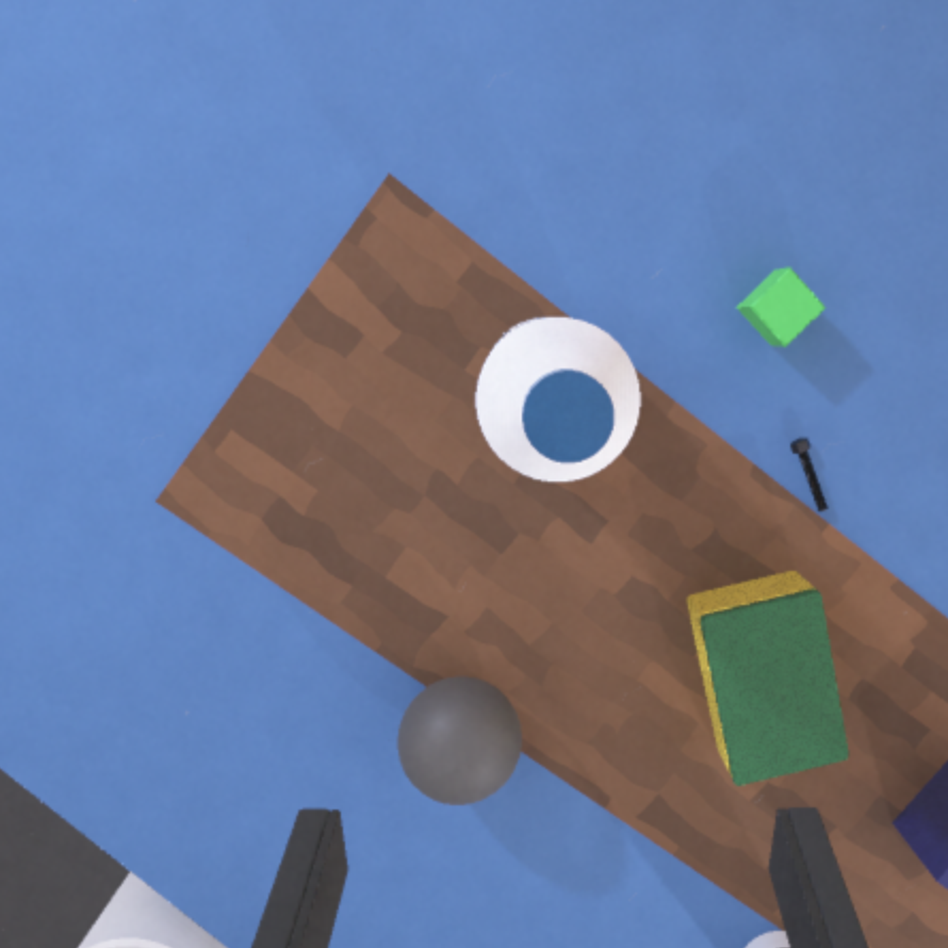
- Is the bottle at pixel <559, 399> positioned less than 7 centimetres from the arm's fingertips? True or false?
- False.
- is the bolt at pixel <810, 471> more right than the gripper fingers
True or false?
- True.
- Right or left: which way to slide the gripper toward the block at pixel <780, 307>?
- Right.
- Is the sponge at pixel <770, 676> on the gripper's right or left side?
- Right.
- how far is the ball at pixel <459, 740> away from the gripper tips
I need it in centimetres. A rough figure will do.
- ~32 centimetres.
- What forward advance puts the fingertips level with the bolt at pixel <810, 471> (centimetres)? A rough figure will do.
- ~35 centimetres.
